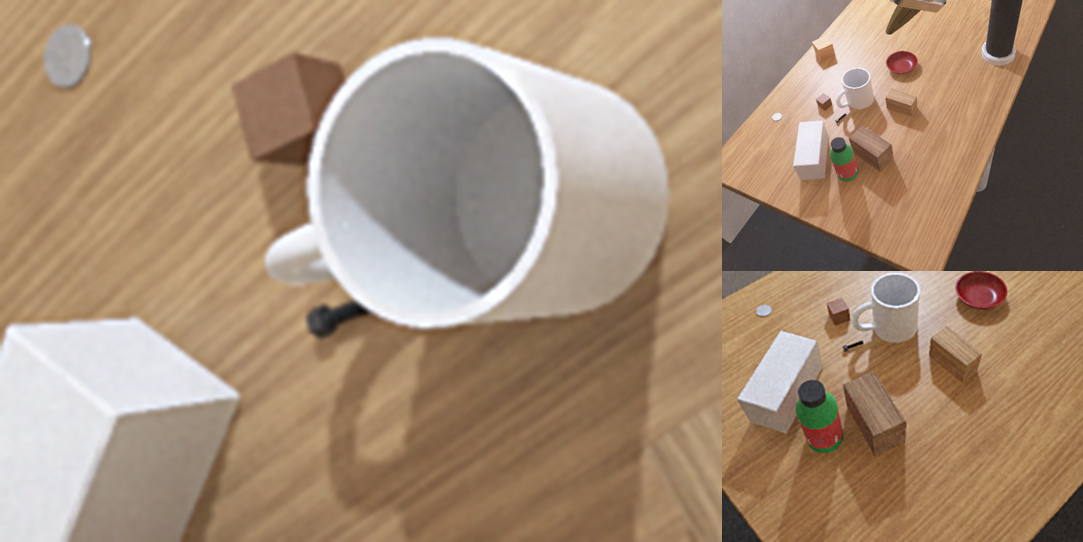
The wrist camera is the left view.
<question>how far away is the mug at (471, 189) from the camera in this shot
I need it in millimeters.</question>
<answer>367 mm</answer>
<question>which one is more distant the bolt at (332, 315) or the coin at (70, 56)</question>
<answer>The coin</answer>
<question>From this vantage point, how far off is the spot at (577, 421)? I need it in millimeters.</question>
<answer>353 mm</answer>
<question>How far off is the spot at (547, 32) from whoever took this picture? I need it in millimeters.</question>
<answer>357 mm</answer>
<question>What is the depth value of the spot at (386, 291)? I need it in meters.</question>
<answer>0.310 m</answer>
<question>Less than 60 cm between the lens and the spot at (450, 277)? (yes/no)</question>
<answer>Yes</answer>
